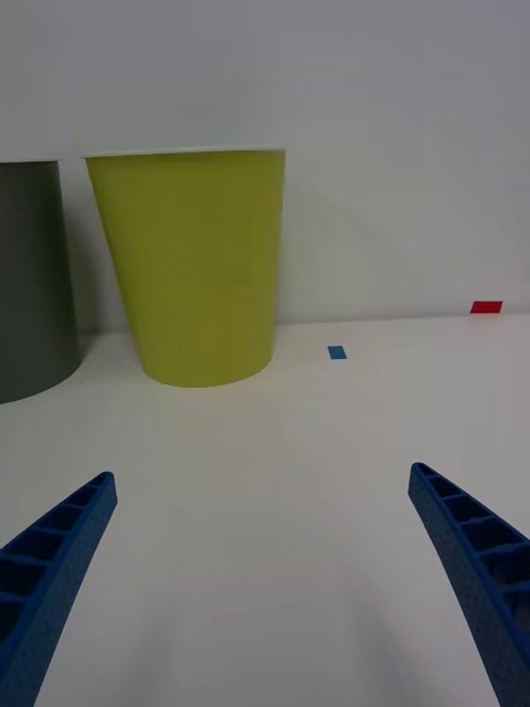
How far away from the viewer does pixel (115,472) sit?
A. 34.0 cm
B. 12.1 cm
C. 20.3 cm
A

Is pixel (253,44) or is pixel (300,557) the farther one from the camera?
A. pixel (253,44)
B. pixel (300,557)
A

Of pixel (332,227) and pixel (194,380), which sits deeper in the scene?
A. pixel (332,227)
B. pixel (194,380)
A

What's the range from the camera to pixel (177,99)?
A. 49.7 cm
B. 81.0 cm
A

